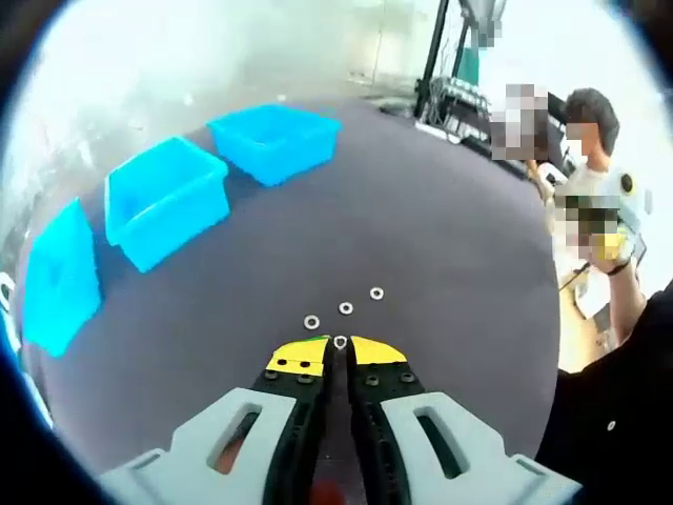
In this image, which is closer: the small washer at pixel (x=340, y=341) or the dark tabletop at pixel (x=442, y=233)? The small washer
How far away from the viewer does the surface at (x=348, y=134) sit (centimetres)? About 37.0 cm
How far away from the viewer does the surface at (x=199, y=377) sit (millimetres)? About 99 mm
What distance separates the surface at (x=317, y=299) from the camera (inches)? About 6.0 in
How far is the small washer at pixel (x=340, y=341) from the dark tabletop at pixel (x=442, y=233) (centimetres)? About 15.5 cm
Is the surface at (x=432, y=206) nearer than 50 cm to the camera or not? Yes
